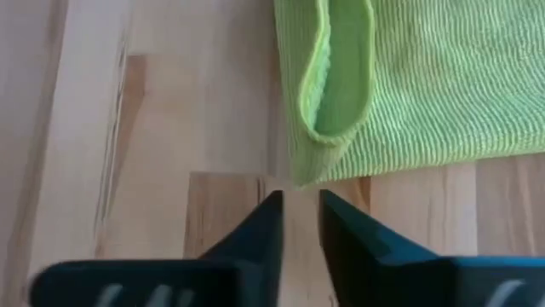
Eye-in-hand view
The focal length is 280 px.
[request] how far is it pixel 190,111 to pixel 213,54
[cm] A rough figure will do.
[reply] 3 cm
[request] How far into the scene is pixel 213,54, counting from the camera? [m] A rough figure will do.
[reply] 0.15 m
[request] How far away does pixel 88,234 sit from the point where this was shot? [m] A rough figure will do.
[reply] 0.14 m
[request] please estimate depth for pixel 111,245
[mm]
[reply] 141 mm
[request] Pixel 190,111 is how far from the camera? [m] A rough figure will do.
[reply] 0.14 m
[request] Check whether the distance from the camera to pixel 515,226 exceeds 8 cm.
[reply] yes
